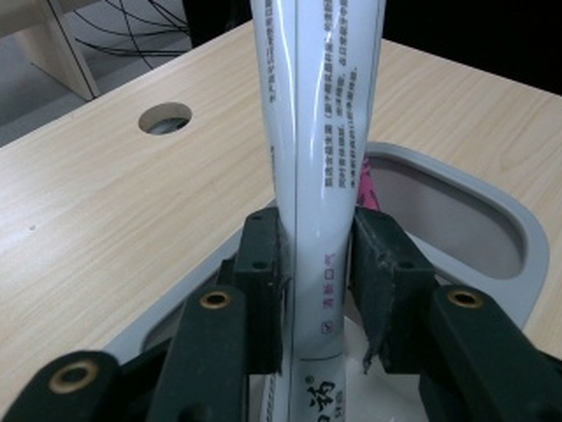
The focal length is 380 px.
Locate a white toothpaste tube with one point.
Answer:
[309,132]

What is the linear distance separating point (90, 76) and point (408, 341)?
1643 mm

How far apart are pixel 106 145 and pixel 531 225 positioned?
0.318 metres

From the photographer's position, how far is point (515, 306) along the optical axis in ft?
0.321

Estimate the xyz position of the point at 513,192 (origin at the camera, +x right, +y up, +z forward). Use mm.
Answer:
(168, 13, 272)

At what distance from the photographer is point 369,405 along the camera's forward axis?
0.592ft

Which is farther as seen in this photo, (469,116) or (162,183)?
(469,116)

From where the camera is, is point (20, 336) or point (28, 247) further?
point (28, 247)

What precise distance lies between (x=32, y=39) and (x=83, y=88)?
308mm

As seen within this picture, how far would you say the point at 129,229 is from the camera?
26.7 centimetres

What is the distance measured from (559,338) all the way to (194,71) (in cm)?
38.3

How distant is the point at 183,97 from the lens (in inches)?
14.64

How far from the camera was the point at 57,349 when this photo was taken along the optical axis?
21.3 centimetres

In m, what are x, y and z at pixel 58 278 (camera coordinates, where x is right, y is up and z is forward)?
(-0.142, -0.043, 0.244)

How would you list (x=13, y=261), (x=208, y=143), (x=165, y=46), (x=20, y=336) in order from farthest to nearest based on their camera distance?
1. (x=165, y=46)
2. (x=208, y=143)
3. (x=13, y=261)
4. (x=20, y=336)

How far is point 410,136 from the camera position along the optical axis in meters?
0.317

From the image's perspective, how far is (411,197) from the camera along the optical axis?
5.71 inches

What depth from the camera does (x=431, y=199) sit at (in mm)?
140
